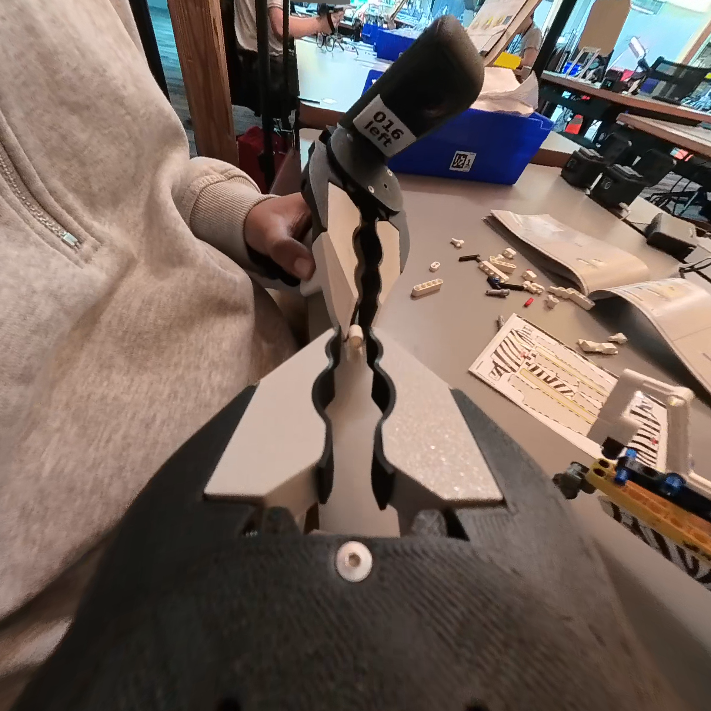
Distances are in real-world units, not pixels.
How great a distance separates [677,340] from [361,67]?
1352mm

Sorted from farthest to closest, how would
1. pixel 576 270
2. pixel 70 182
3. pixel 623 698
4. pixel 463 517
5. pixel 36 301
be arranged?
pixel 576 270 > pixel 70 182 > pixel 36 301 > pixel 463 517 > pixel 623 698

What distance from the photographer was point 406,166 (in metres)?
0.511

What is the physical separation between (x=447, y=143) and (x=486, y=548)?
59.3 centimetres

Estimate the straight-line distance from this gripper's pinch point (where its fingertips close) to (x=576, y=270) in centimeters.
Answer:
33.2

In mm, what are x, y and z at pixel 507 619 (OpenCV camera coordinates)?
(22, 39, 44)

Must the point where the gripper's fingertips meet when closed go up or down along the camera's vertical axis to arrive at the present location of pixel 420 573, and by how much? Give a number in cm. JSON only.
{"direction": "down", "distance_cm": 5.0}

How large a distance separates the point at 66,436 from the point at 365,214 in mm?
212

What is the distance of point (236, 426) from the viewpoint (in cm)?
8.0

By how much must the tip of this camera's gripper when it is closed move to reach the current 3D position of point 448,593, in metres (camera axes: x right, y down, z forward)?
(0.014, 0.051, -0.106)

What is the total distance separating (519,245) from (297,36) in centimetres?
209.1

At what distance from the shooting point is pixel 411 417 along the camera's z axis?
0.274 ft

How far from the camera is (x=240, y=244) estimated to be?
0.853ft

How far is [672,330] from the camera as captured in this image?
0.291 meters

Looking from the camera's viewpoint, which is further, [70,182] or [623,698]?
[70,182]

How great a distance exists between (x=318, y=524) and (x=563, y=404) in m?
0.205

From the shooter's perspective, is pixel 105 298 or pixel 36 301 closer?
pixel 36 301

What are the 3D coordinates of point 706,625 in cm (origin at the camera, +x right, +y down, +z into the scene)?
(18.1, 13.9, 15.4)

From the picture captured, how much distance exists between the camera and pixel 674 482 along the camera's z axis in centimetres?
13.4

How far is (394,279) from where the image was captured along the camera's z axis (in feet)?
0.665

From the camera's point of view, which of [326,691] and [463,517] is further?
[463,517]

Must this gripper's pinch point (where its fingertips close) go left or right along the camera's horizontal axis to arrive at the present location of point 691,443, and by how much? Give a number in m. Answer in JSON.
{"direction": "right", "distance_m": 0.262}

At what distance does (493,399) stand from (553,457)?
53 mm

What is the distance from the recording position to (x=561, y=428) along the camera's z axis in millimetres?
221

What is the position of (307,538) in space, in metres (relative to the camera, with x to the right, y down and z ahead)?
(-0.008, 0.032, 0.053)

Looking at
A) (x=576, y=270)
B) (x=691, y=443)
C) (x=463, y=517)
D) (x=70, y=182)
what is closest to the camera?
(x=463, y=517)

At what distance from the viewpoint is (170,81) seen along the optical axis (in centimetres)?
293.9
